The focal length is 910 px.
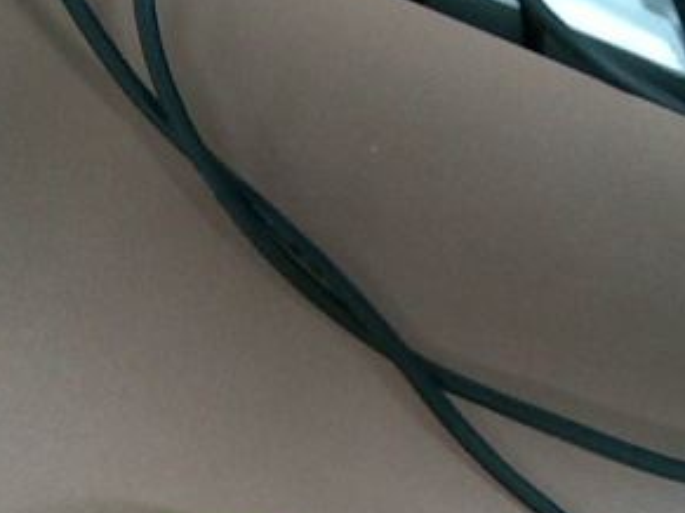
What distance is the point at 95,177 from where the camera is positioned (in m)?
0.200

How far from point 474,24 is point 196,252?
0.097 m

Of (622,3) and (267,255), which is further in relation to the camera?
(622,3)

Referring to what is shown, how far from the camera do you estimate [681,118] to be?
235mm

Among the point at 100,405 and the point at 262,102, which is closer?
the point at 100,405

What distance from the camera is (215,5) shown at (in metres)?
0.214

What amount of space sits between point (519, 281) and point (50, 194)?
0.108m

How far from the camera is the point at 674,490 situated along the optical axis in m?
0.215

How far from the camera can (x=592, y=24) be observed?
246 mm

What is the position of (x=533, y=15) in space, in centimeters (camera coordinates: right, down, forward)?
(4.6, -5.8, 23.2)

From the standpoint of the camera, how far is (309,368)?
0.202 m

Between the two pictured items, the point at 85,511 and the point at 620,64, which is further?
the point at 620,64

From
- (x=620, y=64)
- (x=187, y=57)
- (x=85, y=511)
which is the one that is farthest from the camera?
(x=620, y=64)

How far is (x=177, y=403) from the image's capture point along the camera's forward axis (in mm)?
194

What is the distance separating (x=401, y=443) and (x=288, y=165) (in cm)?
6.8

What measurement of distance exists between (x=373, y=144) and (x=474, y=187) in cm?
2.6

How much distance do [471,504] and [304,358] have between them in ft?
0.165

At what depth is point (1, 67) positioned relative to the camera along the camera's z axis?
0.658ft

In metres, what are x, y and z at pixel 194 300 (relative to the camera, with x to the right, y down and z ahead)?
(-0.033, 0.010, 0.199)

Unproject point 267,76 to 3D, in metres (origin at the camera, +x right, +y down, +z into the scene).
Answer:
(-0.018, -0.041, 0.213)

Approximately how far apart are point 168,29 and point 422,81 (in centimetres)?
6.0

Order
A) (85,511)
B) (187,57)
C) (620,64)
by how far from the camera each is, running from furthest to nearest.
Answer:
1. (620,64)
2. (187,57)
3. (85,511)

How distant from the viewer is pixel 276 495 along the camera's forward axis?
194 millimetres
